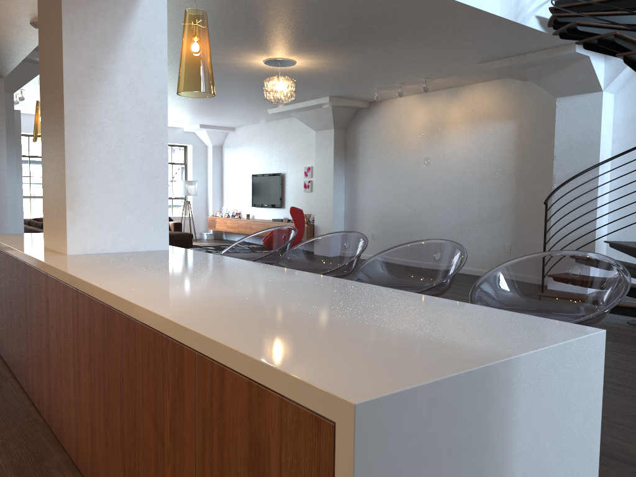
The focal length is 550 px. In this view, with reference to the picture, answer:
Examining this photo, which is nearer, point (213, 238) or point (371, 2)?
point (371, 2)

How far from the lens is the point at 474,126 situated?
8.62m

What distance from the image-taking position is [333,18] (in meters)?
5.54

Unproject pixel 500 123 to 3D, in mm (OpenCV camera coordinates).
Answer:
(2735, -1729, 8264)

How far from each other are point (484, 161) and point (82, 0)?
6688 millimetres

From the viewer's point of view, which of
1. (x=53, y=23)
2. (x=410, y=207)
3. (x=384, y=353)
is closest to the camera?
(x=384, y=353)

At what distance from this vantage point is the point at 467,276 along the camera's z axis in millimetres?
8585

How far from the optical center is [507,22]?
559 centimetres

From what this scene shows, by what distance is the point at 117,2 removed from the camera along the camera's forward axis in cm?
318

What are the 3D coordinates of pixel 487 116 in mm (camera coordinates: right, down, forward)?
(2599, -1868, 8429)

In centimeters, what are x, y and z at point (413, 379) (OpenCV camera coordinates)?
(18, 27, 105)

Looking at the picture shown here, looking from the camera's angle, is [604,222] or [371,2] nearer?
[371,2]

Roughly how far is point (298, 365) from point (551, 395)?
0.64 metres

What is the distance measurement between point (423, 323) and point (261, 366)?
1.80ft

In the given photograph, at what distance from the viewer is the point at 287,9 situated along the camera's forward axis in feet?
17.3

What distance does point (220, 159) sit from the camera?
49.6ft

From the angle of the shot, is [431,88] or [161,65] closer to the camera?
[161,65]

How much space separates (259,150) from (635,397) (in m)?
11.3

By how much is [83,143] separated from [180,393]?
211 centimetres

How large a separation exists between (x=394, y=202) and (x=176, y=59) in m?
4.62

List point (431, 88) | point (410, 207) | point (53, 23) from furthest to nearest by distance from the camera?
point (410, 207) > point (431, 88) > point (53, 23)

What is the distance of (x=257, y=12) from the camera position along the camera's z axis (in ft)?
17.6

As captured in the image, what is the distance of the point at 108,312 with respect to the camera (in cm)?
198
